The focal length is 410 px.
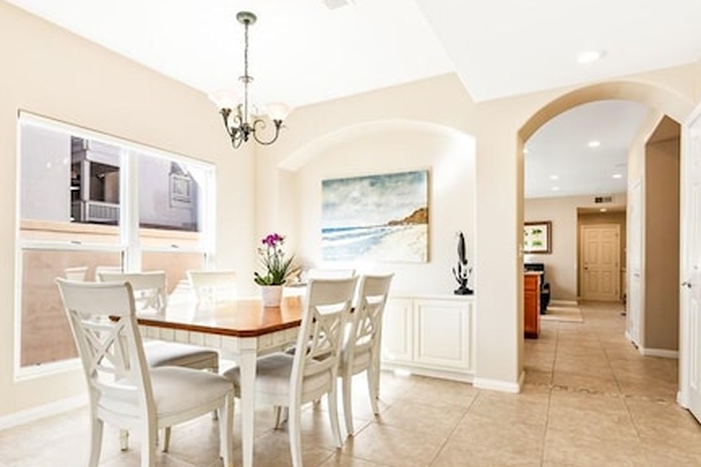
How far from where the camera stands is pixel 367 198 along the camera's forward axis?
454 centimetres

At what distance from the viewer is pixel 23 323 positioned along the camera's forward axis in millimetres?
2679

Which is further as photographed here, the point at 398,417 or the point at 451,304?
the point at 451,304

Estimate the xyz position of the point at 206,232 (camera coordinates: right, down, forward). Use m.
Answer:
(-1.55, 0.01, 4.25)

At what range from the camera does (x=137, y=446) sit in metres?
2.20

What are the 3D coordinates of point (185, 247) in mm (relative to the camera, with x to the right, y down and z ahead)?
(-1671, 154, 3981)

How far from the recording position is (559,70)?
3123mm

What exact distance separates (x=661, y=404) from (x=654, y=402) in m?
0.04

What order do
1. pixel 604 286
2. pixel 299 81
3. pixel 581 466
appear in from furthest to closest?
pixel 604 286 > pixel 299 81 > pixel 581 466

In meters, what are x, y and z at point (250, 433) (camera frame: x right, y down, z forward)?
(-0.47, 0.93, 1.77)

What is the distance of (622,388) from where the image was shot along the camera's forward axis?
3453 millimetres

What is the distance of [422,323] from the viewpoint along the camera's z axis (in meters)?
3.75

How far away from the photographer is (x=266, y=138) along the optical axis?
4.88 m

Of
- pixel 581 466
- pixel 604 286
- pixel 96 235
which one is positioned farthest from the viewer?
pixel 604 286

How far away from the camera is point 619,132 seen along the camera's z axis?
5626 millimetres

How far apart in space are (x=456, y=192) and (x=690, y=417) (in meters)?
2.50

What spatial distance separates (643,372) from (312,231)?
364 cm

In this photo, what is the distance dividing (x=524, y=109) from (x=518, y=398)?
2331 millimetres

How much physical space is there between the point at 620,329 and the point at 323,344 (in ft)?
19.9

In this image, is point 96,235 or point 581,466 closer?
point 581,466

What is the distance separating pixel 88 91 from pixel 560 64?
3.50 metres

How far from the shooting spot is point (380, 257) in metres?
4.43

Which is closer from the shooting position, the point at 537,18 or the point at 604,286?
the point at 537,18
